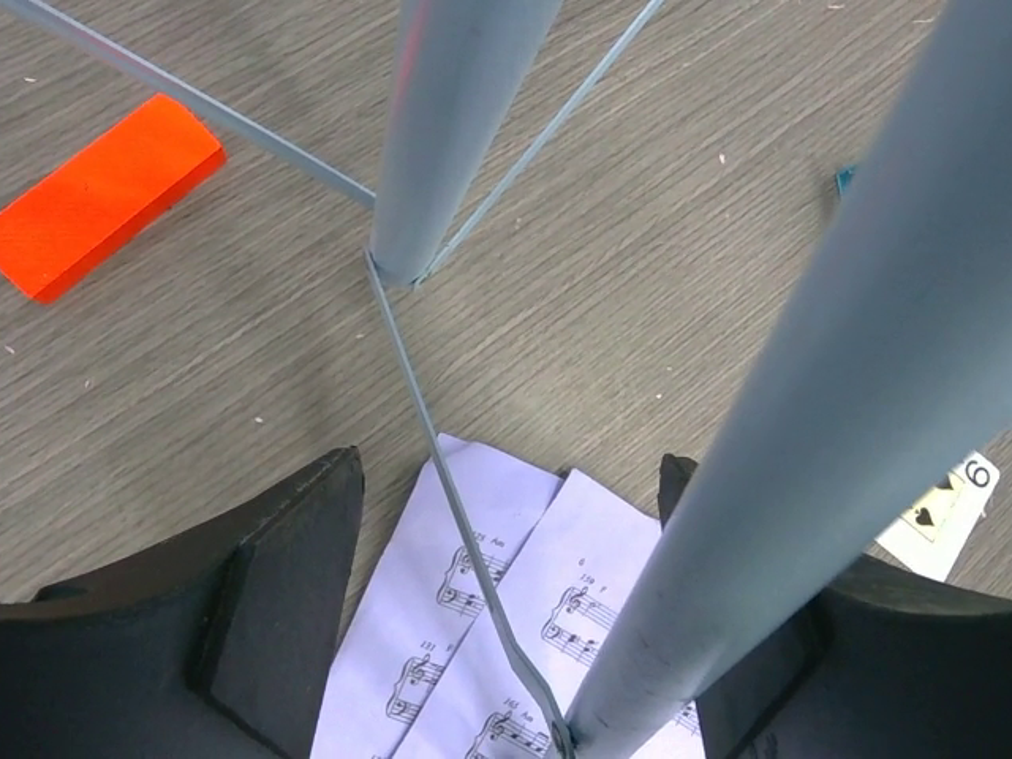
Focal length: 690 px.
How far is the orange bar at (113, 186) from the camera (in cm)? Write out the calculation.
True size ≈ 7.5 cm
Opposite edges: (3, 274), (197, 120)
Size in the image = √((197 − 3)² + (274 − 120)²) = 248 px
Depth = focal length × true size ÷ size in the image = 690 × 7.5 ÷ 248 = 20.9 cm
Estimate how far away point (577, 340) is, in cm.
26.2
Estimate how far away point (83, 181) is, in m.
0.211
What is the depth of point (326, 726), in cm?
22.8
